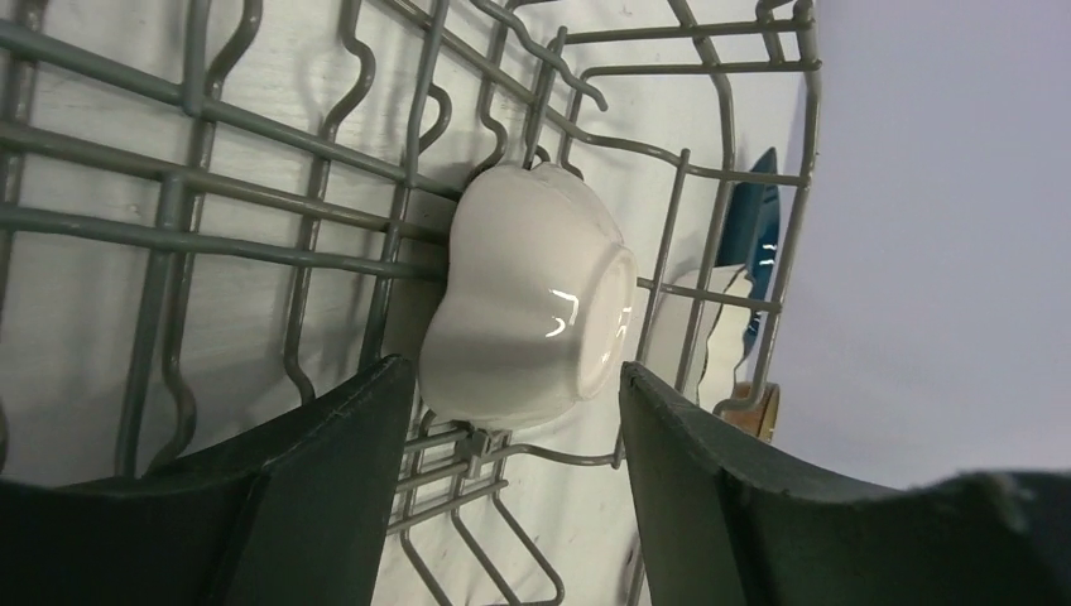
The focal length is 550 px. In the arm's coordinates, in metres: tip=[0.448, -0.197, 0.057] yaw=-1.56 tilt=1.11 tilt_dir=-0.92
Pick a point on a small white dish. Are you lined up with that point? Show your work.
Small white dish: pixel (531, 316)
Going straight down, the gripper lands at: (479, 362)
Offset right in the image ≈ 0.011 m
Offset up in the image ≈ 0.013 m
Image right, in the arm's axes = (cos(yaw), sin(yaw)) = (cos(-1.56), sin(-1.56)) = (0.011, -1.000)
Image up, in the arm's axes = (-sin(yaw), cos(yaw)) = (1.000, 0.011)
Move = offset right * image right + offset up * image up = 0.011 * (0.011, -1.000) + 0.013 * (1.000, 0.011) = (0.013, -0.011) m
New position = tip + move = (0.448, -0.197) + (0.013, -0.011) = (0.461, -0.208) m
Length of the move = sqrt(0.013^2 + (-0.011)^2) = 0.017 m
Lined up (within 0.02 m)? 0.017 < 0.02, so yes
